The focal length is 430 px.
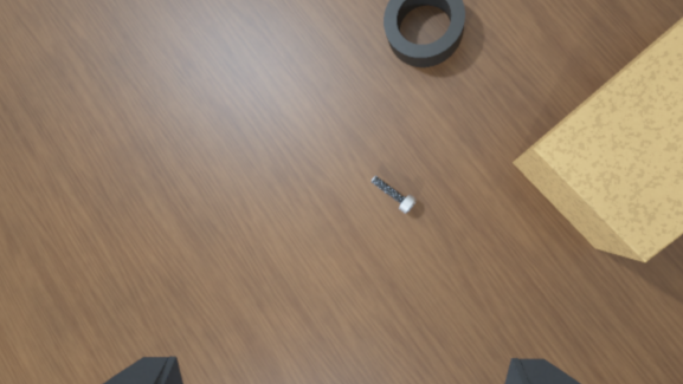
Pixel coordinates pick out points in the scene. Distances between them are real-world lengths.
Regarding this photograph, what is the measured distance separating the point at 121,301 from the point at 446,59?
11.15 inches

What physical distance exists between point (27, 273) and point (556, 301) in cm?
37.9

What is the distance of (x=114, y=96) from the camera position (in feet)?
1.067

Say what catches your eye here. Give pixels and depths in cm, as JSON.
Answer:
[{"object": "bolt", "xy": [395, 195], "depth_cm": 26.5}, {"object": "box", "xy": [644, 143], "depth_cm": 18.4}]

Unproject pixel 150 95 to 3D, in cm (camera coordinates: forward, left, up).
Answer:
(31.8, 13.9, 7.1)

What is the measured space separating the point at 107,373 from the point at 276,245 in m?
0.163

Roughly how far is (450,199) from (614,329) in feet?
0.380

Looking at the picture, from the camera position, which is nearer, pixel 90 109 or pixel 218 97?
pixel 218 97

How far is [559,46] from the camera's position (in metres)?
0.253

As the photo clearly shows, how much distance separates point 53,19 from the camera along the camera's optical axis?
341 millimetres

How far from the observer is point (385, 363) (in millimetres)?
271

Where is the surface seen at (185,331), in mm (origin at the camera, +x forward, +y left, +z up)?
(305, 109, -98)

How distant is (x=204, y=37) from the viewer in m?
0.309

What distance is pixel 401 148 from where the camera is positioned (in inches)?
10.76

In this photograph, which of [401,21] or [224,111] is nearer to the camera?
[401,21]

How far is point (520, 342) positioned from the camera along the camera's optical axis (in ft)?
0.831

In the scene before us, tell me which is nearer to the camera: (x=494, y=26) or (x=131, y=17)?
(x=494, y=26)

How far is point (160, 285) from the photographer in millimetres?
311
